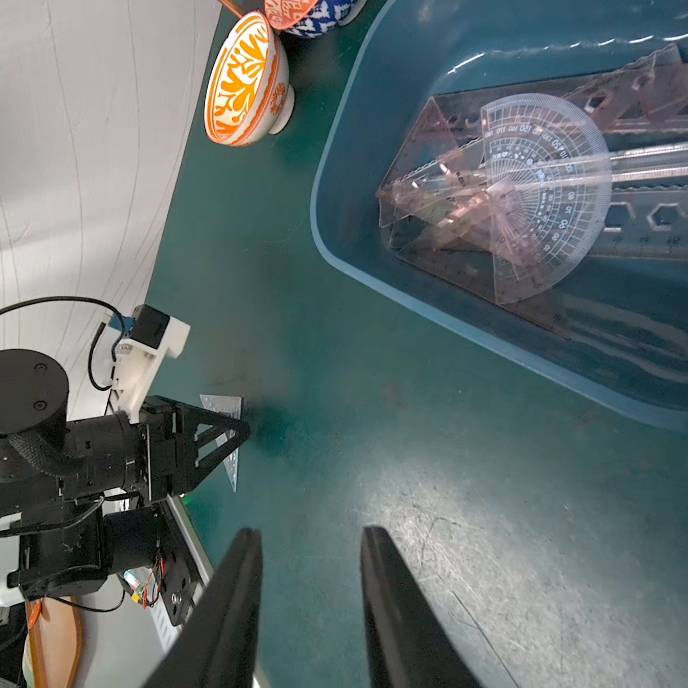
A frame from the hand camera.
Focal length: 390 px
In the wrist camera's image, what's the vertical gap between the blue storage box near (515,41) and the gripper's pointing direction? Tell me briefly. Looks like 131 mm up.
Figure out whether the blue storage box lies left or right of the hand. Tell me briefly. Easy: right.
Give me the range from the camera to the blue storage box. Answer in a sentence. It's roughly 221 mm from the lens.
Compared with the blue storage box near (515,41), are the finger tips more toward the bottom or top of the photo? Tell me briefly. The finger tips are nearer the bottom of the photo than the blue storage box near (515,41).
